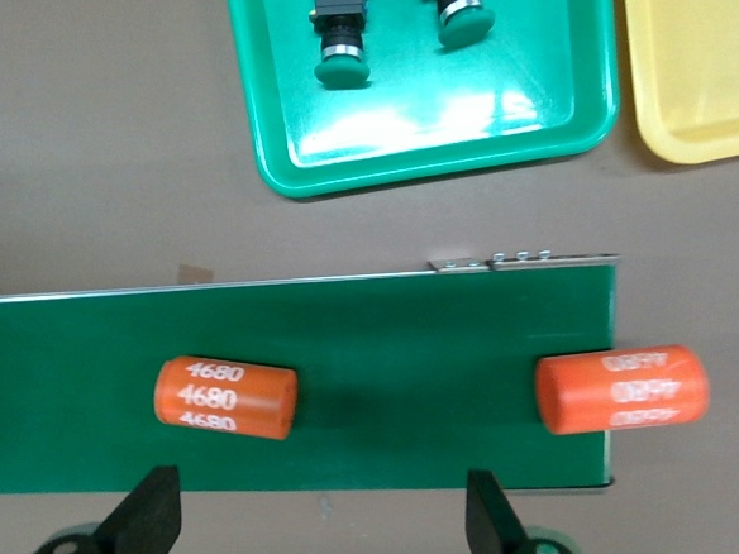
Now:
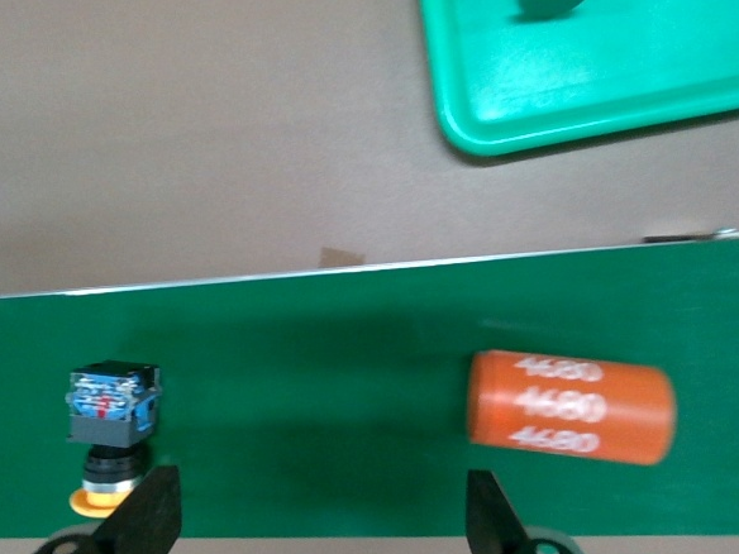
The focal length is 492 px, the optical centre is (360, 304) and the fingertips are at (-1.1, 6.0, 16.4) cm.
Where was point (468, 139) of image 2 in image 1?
[281, 185]
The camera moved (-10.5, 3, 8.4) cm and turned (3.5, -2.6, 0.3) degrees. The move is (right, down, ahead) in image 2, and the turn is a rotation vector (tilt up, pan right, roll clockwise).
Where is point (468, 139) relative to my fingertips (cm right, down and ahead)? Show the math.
Same point in image 1: (281, 185)
Lens distortion: small
With the camera's turn undone = (281, 185) rotated by (-3.5, 2.6, -0.3) degrees = (304, 217)
Parallax in x = 304 − 468 = -164 px
Pixels from centre = 304 − 360 = -56 px
Depth = (focal length × move right − pixels from centre × move ahead) / parallax = (492 × (-10.5) − (-56) × 8.4) / (-164) = (-5166 − (-470.4)) / (-164) = -4695.6 / (-164) = 28.6 cm
Right of the camera = (x − centre x) × depth / focal length = (468 − 360) × 28.6 / 492 = 6.3 cm
Down from the camera = (y − centre y) × depth / focal length = (139 − 304) × 28.6 / 492 = -9.6 cm
Offset = (right, down, depth) − fingertips = (6.3, -9.6, 28.6) − (-1.1, 6.0, 16.4) = (7.4, -15.6, 12.2) cm
Between the fingers? no
